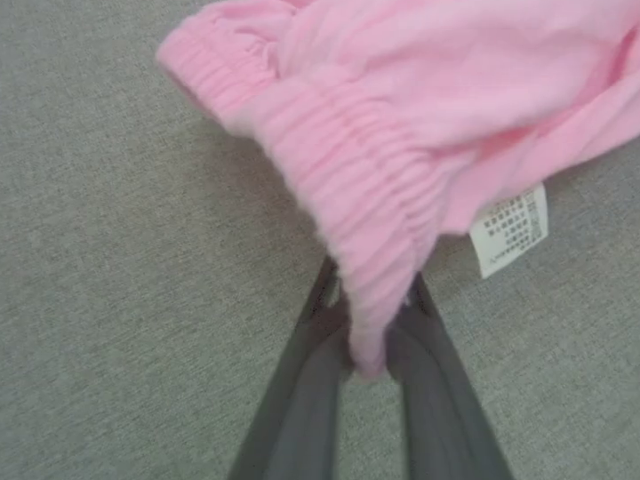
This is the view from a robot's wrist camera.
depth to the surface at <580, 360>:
162 mm
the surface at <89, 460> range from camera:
151 mm
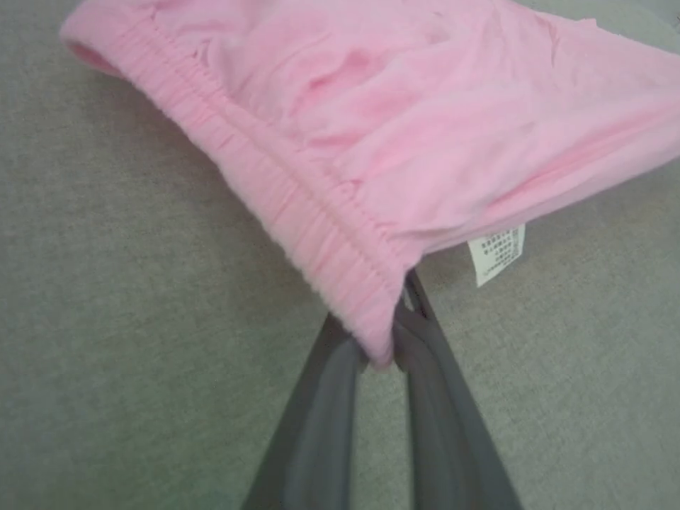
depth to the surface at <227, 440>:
115 mm
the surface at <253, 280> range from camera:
133 mm
